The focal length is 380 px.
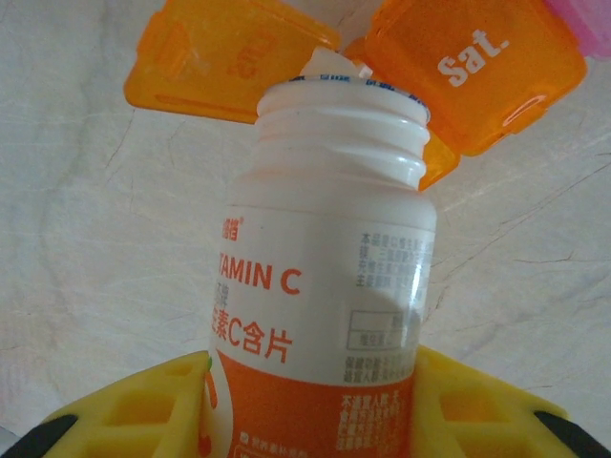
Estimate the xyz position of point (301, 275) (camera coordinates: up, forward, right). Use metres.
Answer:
(-0.008, 0.063, 0.000)

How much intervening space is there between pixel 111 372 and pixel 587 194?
0.916 feet

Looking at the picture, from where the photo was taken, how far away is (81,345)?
9.39 inches

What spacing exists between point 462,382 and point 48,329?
25.2 cm

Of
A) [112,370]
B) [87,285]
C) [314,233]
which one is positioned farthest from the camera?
[112,370]

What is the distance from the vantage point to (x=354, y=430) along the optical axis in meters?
0.064

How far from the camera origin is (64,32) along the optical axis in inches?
4.51

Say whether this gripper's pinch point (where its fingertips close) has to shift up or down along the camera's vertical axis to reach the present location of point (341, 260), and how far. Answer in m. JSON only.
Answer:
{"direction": "up", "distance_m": 0.030}

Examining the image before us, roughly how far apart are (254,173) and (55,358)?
267 millimetres

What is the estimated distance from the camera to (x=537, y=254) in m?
0.126

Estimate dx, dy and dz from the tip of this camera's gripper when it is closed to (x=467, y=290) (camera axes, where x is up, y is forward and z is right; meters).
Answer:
(0.012, 0.050, 0.063)

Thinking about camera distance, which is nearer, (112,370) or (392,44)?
(392,44)

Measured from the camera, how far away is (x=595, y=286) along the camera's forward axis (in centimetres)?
12.9

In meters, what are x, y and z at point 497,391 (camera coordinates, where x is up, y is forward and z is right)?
(-0.031, 0.072, 0.038)

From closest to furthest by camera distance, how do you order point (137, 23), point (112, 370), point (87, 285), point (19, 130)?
point (137, 23), point (19, 130), point (87, 285), point (112, 370)

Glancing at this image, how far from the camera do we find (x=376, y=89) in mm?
65

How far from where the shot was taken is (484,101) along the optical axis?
0.080 meters

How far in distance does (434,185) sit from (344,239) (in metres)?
0.068

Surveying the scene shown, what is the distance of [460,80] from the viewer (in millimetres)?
78

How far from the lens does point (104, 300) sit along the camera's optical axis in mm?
200

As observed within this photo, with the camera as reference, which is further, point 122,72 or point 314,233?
point 122,72

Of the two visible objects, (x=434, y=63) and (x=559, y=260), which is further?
(x=559, y=260)

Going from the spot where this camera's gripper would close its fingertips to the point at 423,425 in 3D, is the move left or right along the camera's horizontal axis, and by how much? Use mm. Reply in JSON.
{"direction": "right", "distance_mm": 22}

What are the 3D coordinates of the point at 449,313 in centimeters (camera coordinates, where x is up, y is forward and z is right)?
(-3.4, 15.2, 6.1)

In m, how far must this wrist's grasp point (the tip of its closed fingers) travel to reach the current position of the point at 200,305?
0.104

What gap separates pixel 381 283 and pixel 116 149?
4.56 inches

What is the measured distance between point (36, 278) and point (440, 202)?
0.208 m
